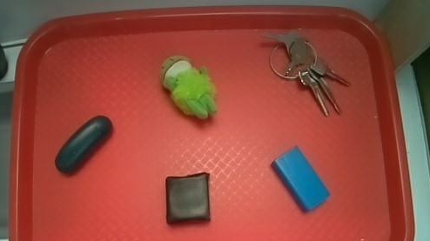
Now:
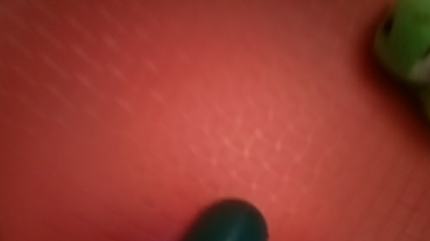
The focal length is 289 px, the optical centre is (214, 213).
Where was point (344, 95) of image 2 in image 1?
[156, 94]
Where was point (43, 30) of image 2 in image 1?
[66, 58]
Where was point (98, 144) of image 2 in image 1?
[72, 95]
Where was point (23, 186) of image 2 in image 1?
[45, 103]
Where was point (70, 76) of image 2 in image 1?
[70, 74]
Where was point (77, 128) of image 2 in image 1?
[68, 89]
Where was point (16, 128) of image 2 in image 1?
[49, 85]
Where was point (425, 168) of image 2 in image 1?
[181, 124]
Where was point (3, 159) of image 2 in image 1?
[42, 94]
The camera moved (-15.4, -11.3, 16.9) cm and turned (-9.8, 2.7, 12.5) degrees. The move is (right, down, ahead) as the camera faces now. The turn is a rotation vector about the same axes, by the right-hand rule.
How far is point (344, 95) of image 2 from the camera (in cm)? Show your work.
In image 1: (156, 94)
Lens distortion: small
With the camera's turn undone = (156, 94) rotated by (9.8, -2.7, -12.5) degrees = (103, 49)
Disparity in x = 103 - 344 = -241 px
Pixels from centre = 103 - 214 = -111 px
Depth = (focal length × move right - pixels from centre × move ahead) / disparity = (289 × (-15.4) - (-111) × 16.9) / (-241) = (-4450.6 - (-1875.9)) / (-241) = -2574.7 / (-241) = 10.7 cm
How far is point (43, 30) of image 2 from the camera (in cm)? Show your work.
In image 1: (66, 58)
Lens distortion: too large to triangulate
Depth by eye ≈ 9.5 cm
